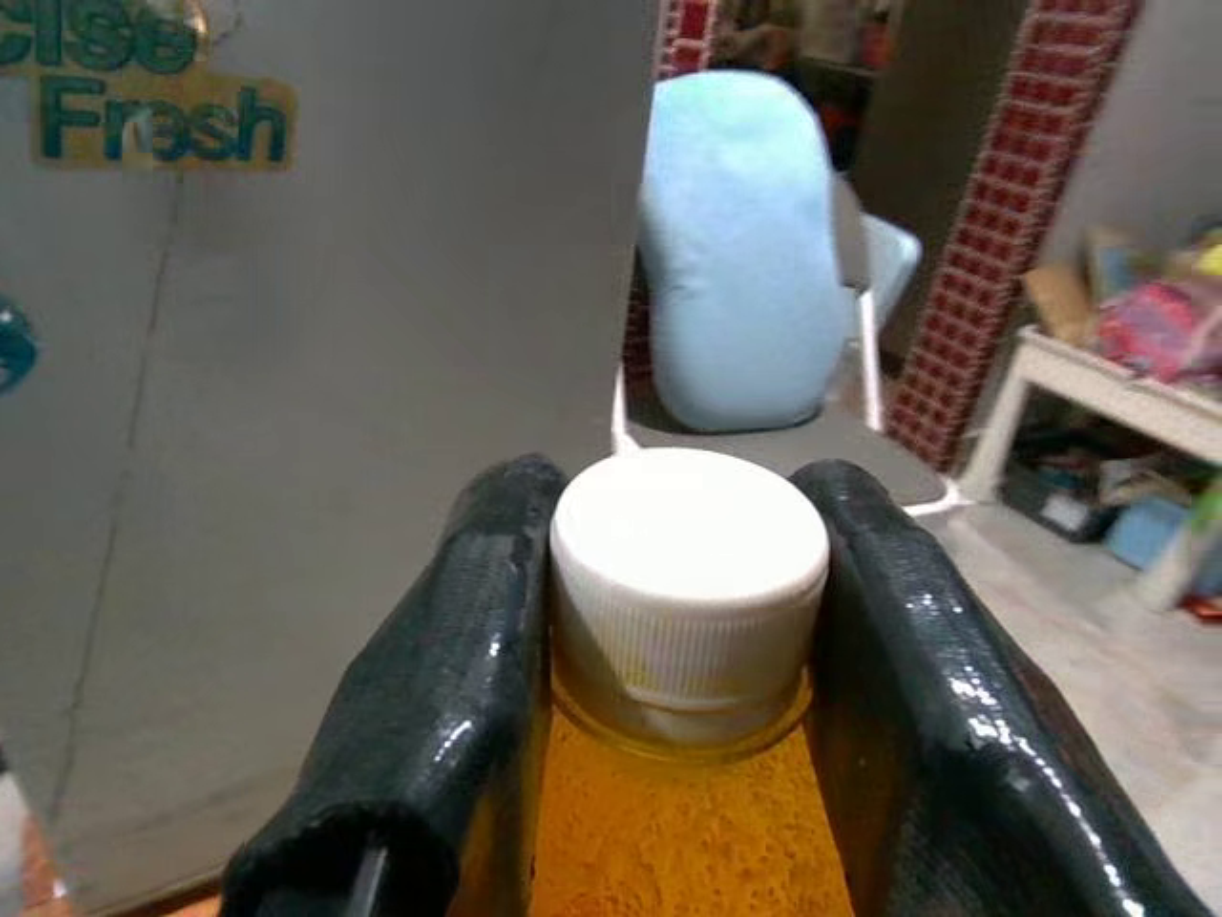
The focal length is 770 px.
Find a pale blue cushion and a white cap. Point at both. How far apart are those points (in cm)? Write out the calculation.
Pale blue cushion: at (753, 310), depth ≈ 102.5 cm
White cap: at (690, 553), depth ≈ 7.2 cm
Difference across the image ≈ 26.8 cm
Depth difference = 102.5 − 7.2 = 95.3 cm
Distance = √(difference across the image² + depth difference²) = √(26.8² + 95.3²) = 99.0 cm
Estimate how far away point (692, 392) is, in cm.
102.9
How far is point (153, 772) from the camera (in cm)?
58.9
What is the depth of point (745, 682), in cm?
7.2
